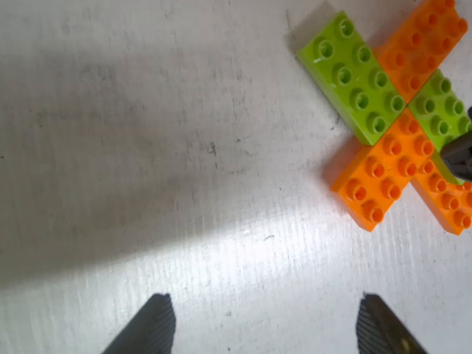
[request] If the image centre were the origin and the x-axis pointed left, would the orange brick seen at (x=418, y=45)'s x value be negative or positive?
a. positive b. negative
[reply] b
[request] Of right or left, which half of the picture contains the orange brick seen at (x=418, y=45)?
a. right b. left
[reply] a
